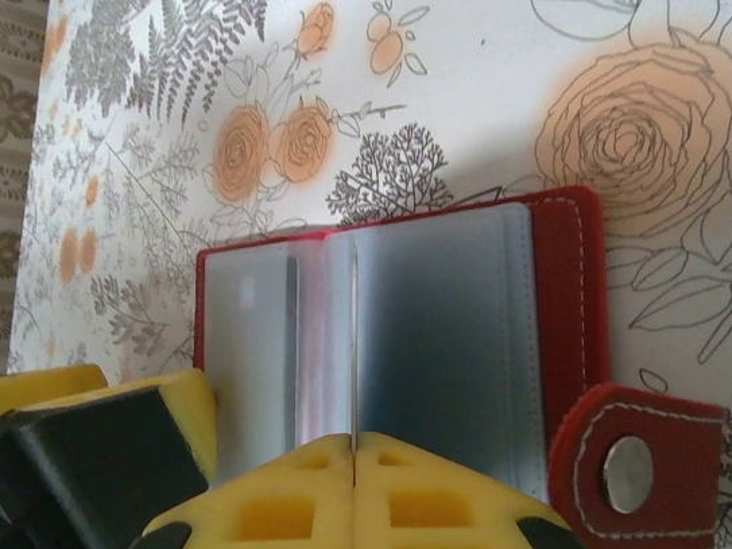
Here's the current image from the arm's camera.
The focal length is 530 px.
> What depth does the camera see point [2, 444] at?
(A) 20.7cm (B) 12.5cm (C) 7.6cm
(B)
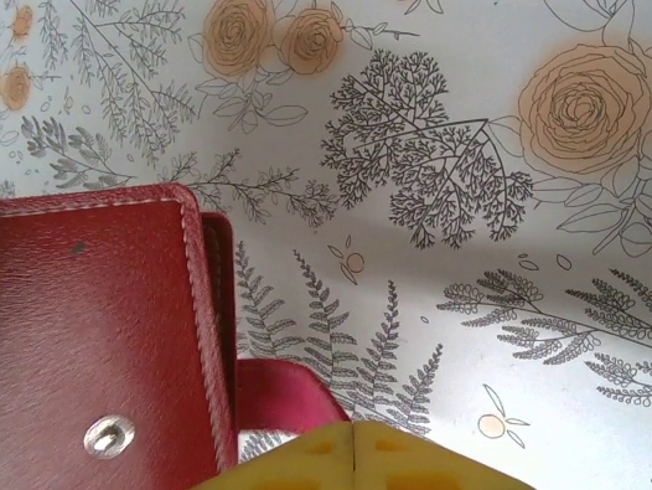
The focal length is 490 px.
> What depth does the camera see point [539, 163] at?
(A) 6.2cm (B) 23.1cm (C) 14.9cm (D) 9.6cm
(C)
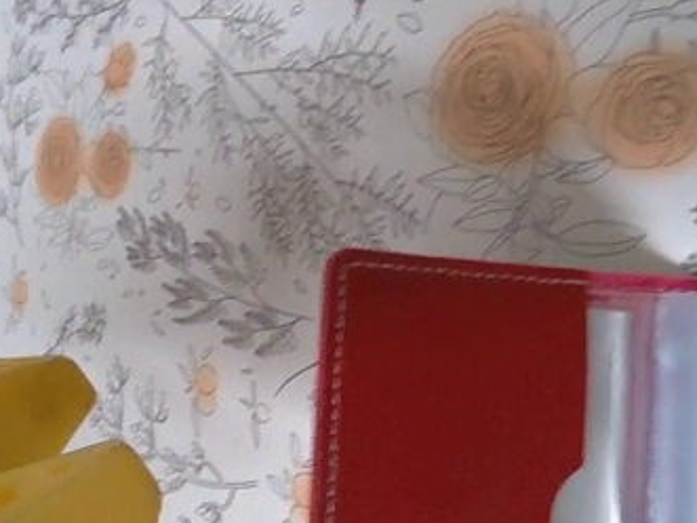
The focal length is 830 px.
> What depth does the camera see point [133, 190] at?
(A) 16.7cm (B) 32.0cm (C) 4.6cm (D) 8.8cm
(B)
